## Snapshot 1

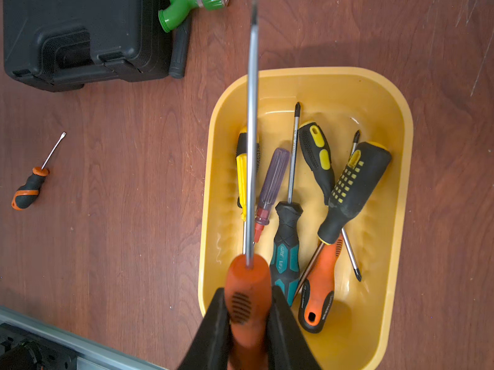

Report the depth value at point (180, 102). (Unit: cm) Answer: 28.0 centimeters
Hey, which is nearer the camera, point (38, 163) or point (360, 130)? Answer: Point (360, 130)
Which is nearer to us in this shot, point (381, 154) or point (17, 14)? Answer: Point (381, 154)
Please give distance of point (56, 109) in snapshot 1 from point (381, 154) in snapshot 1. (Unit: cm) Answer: 47.3 centimeters
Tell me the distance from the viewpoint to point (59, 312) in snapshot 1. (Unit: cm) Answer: 36.7 centimeters
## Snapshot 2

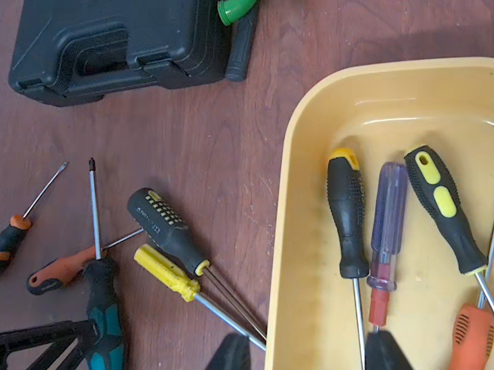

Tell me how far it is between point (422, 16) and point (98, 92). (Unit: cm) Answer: 31.6 centimeters
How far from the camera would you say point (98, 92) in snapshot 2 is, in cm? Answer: 40.2 centimeters
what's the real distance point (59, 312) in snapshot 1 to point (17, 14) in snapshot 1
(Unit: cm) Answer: 43.1 centimeters
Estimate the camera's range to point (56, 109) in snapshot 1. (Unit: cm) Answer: 34.7 centimeters
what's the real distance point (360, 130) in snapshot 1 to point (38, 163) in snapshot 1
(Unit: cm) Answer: 50.2 centimeters
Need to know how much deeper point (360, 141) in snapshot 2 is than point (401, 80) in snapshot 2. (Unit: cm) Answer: 5.6 centimeters
